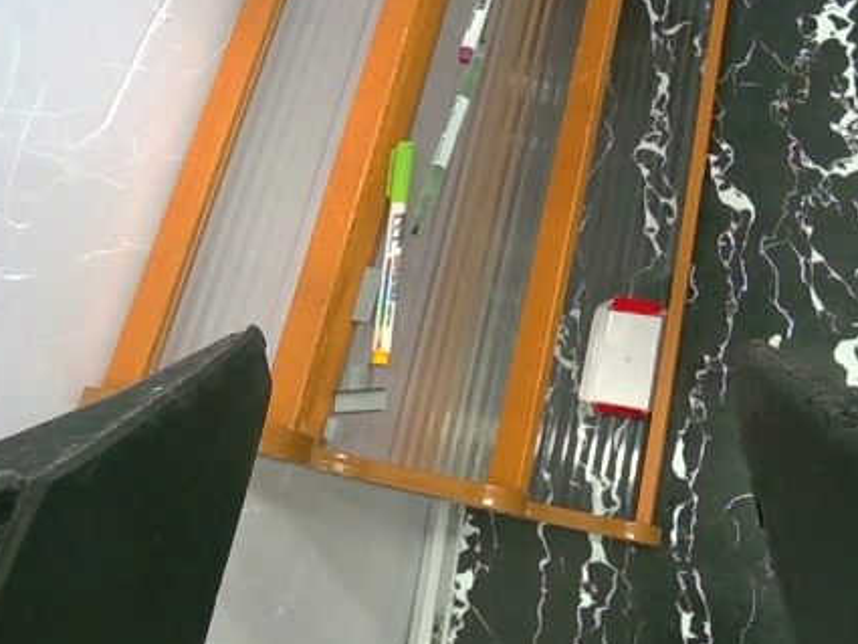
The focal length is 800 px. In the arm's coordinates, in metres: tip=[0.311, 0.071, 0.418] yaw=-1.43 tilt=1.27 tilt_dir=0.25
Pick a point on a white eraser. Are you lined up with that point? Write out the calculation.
White eraser: at (622, 358)
Spot straight below the gripper: (708, 508)
Offset right in the image ~ -0.047 m
Offset up in the image ~ 0.098 m
Image right, in the arm's axes = (cos(yaw), sin(yaw)) = (cos(-1.43), sin(-1.43)) = (0.140, -0.990)
Image up, in the arm's axes = (-sin(yaw), cos(yaw)) = (0.990, 0.140)
Move = offset right * image right + offset up * image up = -0.047 * (0.140, -0.990) + 0.098 * (0.990, 0.140) = (0.090, 0.060) m
New position = tip + move = (0.311, 0.071) + (0.090, 0.060) = (0.401, 0.131) m
Length of the move = sqrt(0.090**2 + 0.060**2) = 0.108 m
Lined up (within 0.02 m)? 0.108 >= 0.02, so no
